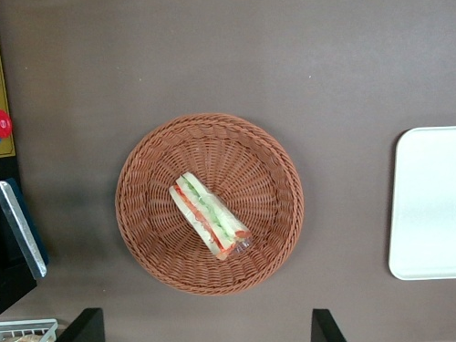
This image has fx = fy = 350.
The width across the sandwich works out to 0.054 metres.
